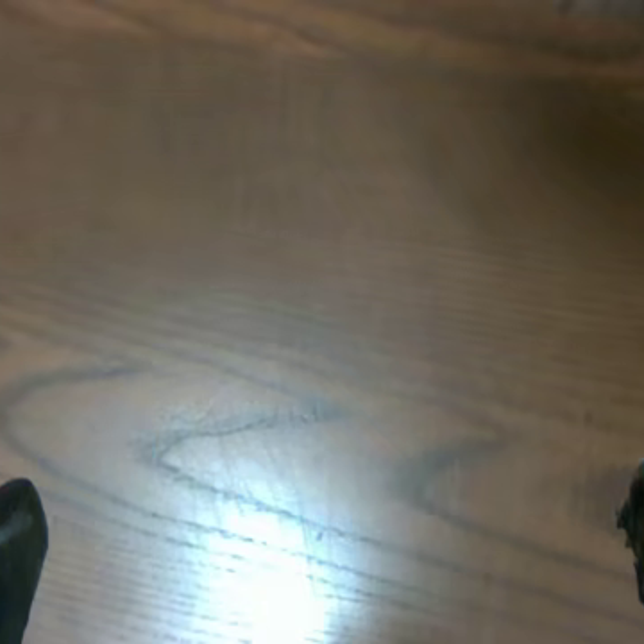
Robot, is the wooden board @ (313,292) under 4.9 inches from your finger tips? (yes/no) No
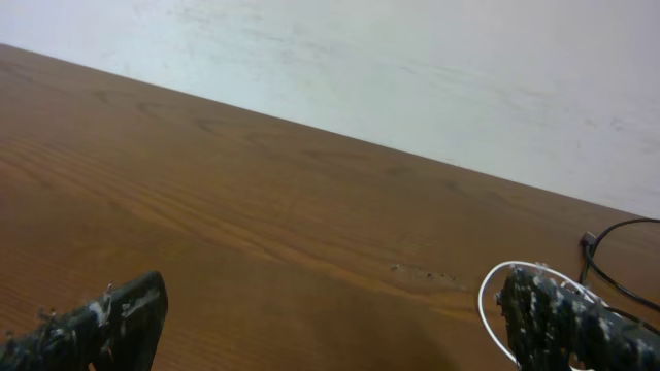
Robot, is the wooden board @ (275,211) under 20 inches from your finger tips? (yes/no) Yes
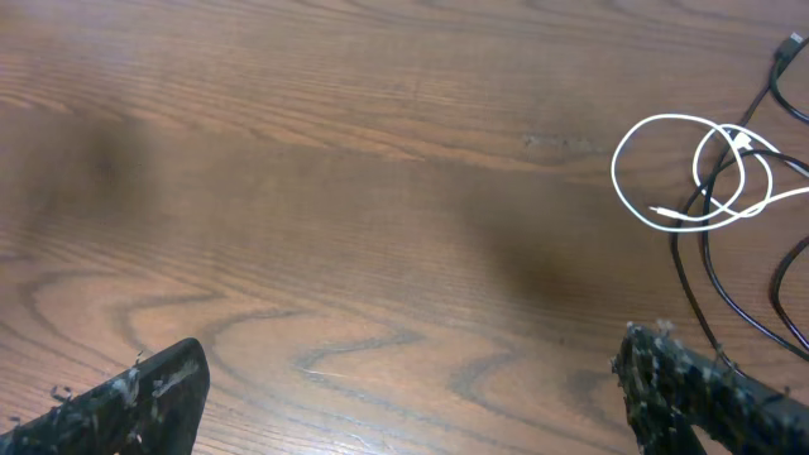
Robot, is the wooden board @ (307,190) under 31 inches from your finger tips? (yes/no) Yes
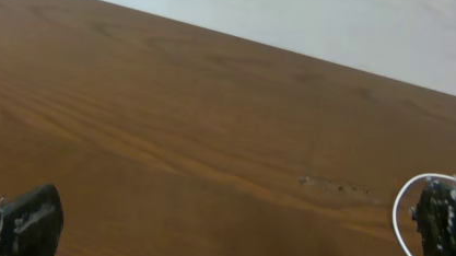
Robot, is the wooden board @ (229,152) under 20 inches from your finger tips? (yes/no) Yes
